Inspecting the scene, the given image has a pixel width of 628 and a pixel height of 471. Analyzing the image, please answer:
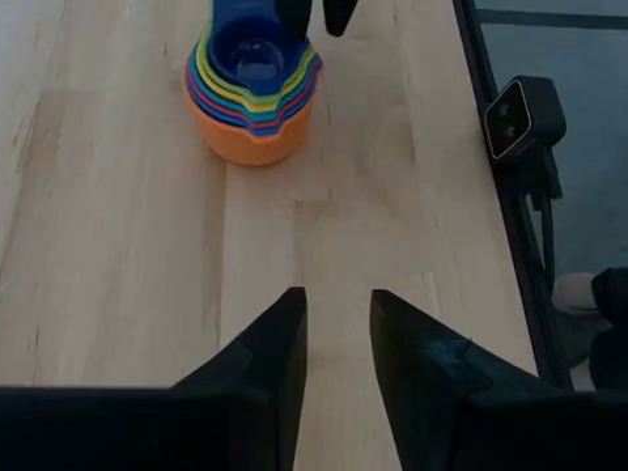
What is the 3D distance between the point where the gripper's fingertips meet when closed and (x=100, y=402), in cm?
8.0

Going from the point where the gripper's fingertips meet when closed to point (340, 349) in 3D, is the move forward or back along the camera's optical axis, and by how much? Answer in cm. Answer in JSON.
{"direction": "forward", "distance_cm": 15.1}

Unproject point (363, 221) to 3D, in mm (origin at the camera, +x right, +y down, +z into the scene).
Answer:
(34, -9, 295)

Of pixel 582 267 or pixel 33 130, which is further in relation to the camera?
pixel 582 267

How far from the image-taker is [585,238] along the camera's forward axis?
1216 mm

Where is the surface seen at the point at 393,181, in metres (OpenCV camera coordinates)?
(0.057, -0.039, 0.309)

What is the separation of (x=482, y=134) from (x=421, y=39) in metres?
0.10

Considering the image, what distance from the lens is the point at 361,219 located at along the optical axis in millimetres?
296

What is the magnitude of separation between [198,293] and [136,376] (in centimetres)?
5.9

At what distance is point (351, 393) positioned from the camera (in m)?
0.25

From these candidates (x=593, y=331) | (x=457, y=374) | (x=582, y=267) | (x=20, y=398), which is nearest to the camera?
(x=20, y=398)

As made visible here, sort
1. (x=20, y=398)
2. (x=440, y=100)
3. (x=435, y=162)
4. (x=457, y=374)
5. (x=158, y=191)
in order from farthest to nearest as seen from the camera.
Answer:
1. (x=440, y=100)
2. (x=435, y=162)
3. (x=158, y=191)
4. (x=457, y=374)
5. (x=20, y=398)

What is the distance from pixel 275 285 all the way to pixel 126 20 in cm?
25.9

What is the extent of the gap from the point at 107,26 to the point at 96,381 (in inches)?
10.94

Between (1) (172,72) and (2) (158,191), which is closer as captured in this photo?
(2) (158,191)

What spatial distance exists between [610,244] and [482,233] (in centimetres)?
117.3

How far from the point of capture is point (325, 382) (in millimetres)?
253

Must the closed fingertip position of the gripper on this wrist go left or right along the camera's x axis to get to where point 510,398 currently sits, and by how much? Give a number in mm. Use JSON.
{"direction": "right", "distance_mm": 18}

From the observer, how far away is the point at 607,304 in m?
1.03

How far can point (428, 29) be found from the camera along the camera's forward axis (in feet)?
1.22

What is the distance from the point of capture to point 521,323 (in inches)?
10.89

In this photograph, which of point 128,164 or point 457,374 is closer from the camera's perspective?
point 457,374

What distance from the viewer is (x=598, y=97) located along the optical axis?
4.661 ft

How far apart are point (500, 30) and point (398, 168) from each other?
1.48 m

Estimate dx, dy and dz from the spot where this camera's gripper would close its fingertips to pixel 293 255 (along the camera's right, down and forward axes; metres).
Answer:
(-0.022, -0.007, 0.172)

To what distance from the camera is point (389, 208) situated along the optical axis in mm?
301

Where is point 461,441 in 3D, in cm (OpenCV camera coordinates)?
(2.2, 3.0, 6.1)
